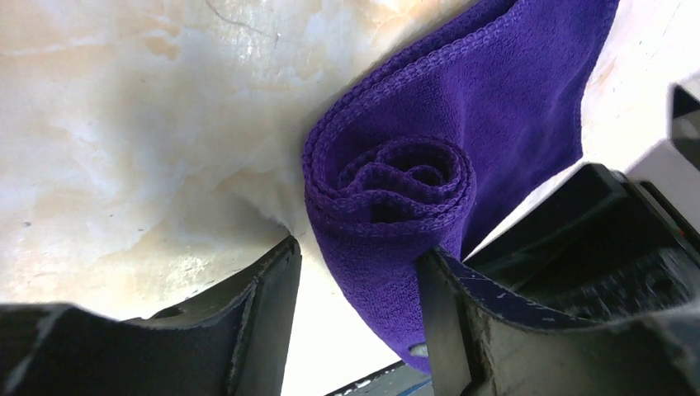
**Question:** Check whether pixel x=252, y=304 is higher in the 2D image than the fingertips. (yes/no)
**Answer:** No

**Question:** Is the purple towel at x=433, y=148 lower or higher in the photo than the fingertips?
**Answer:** Higher

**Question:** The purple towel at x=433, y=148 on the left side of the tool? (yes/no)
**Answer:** No

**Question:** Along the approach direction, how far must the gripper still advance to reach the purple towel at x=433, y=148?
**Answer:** 2.0 cm

